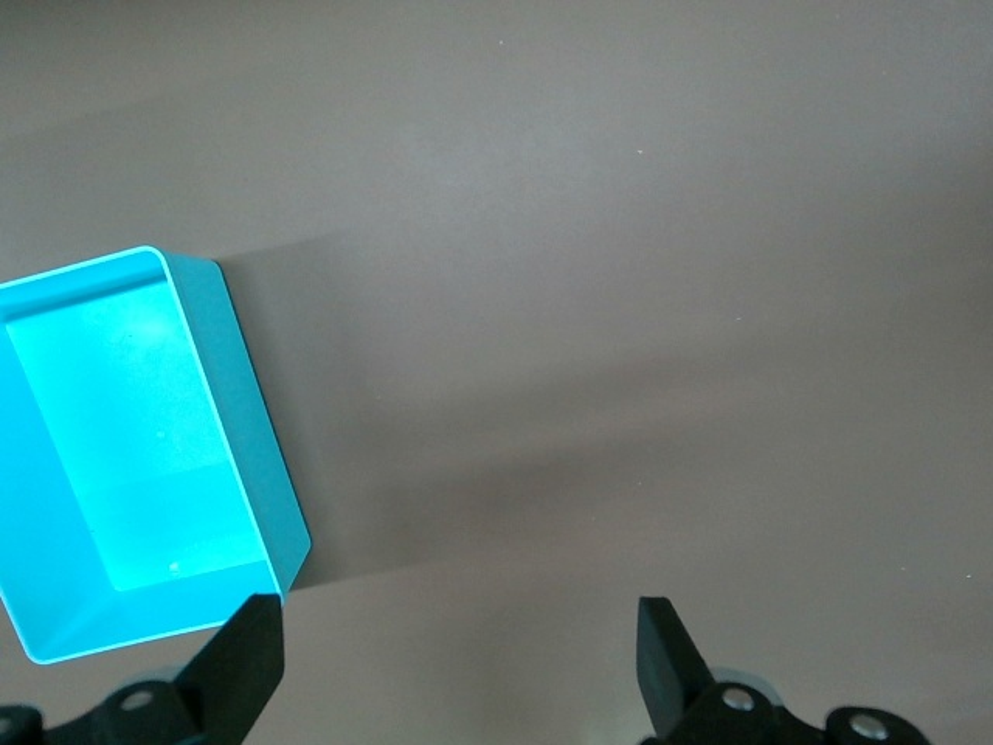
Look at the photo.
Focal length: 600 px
1. In 3D, how far are the fingertips from the teal bin @ (x=250, y=419)?
43.1 cm
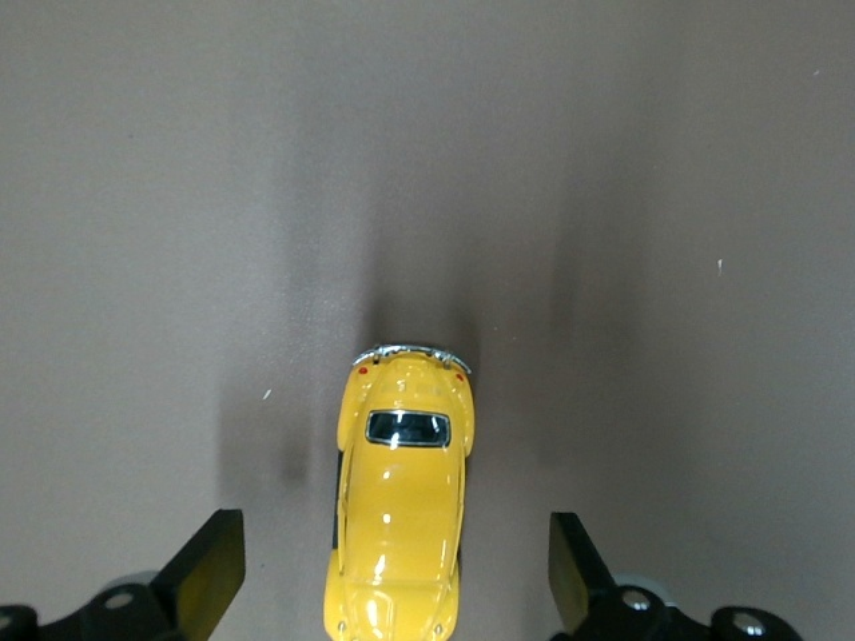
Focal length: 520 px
2. In 3D, how far are the fingertips from the yellow beetle car @ (x=400, y=500)?
1.8 cm
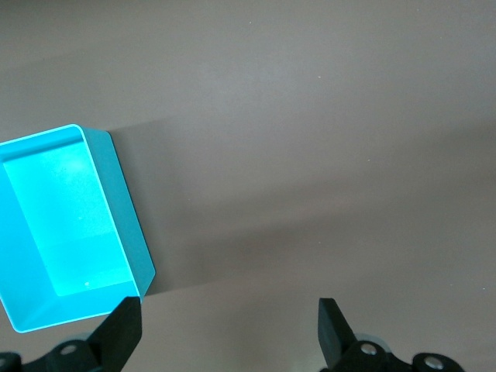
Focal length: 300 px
3. In 3D, how far are the fingertips from the bin @ (x=127, y=232)?
41.6 cm
